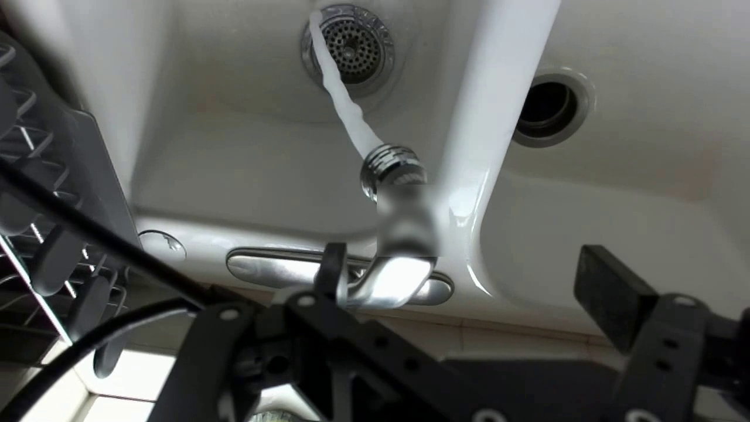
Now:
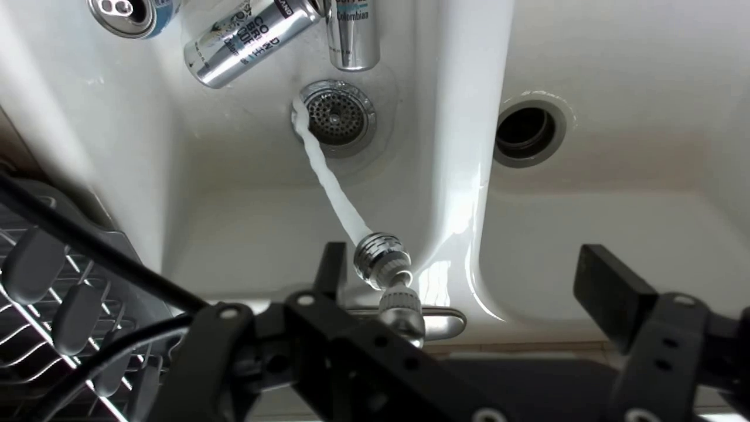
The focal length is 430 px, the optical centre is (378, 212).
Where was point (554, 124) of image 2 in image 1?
[576, 105]
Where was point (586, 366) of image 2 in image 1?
on the gripper
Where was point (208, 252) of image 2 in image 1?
[187, 170]
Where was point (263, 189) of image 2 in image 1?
[258, 118]
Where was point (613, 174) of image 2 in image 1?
[624, 171]
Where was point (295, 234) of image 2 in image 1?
[285, 169]
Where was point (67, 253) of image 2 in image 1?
[20, 115]
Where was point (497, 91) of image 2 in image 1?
[548, 23]
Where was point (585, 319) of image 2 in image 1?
[581, 312]
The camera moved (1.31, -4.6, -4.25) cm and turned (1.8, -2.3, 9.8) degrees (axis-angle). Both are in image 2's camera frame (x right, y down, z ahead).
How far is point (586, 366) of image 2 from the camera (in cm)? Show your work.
Same point in image 1: it moves with the camera, so can't triangulate
Estimated depth ~ 9.3 cm
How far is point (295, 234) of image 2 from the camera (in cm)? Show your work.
Same point in image 1: (285, 169)
Lens distortion: small
With the camera's turn undone = (285, 169) rotated by (-1.8, 2.3, -9.8) degrees = (298, 198)
Parallax in y = 198 - 234 = -36 px
Pixels from centre = 198 - 212 = -14 px
Depth = (focal length * move down - pixels from centre * move ahead) / parallax = (430 * (-4.6) - (-14) * (-4.25)) / (-36) = (-1978 - 59.5) / (-36) = -2037.5 / (-36) = 56.6 cm
